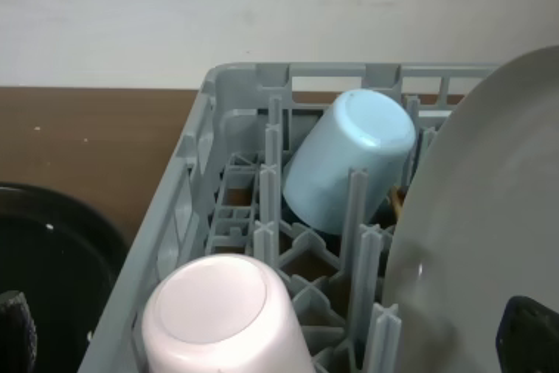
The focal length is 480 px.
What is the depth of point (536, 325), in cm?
7.9
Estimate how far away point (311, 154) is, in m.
0.324
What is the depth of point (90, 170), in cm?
47.2
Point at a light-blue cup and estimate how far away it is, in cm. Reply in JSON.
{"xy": [362, 137], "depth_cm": 29.5}
